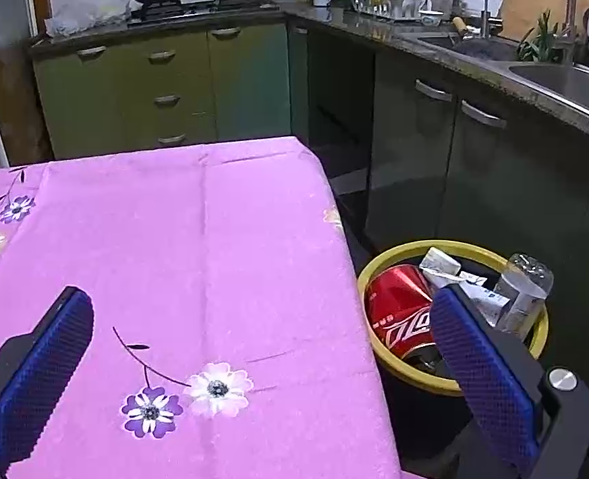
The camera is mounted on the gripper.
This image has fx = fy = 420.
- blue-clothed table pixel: blue-clothed table not visible
- point [270, 189] → the crushed red can @ [399, 307] length: 23.2 cm
- point [143, 148] range from camera: 197.1 cm
- pink flowered tablecloth (x, y): [193, 246]
